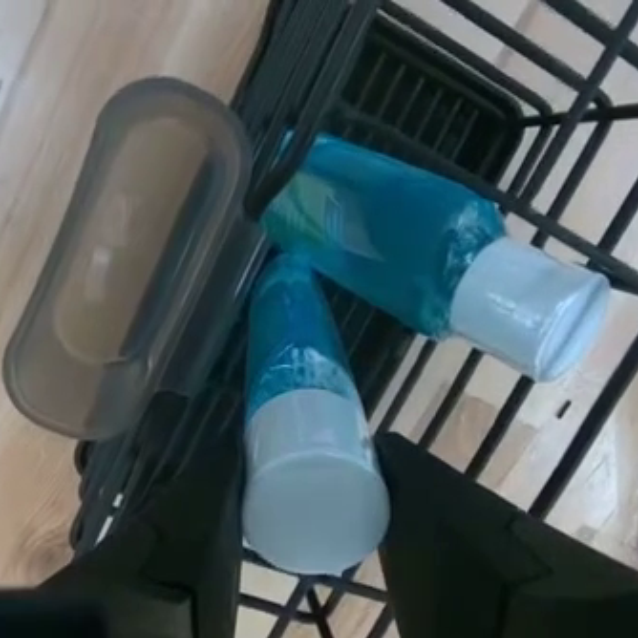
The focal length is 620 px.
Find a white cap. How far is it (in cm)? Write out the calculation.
Location: (528, 308)
Endpoints: (465, 275), (595, 340)
Apparent size = √((595 − 465)² + (340 − 275)²) = 145 px
True size ≈ 2.7 cm
Distance from the camera = focal length × true size / apparent size = 620 × 2.7 / 145 = 11.5 cm
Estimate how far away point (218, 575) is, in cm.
6.9
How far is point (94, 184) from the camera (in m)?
0.097
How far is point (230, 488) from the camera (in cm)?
8.2
